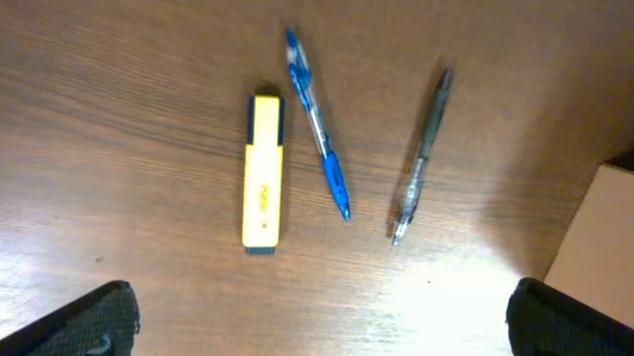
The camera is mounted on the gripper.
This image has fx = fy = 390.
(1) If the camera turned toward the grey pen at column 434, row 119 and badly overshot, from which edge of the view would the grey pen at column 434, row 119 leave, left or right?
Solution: left
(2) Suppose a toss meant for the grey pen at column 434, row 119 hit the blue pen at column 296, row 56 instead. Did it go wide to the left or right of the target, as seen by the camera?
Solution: left
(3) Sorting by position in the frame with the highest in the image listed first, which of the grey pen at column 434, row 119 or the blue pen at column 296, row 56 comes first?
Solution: the blue pen
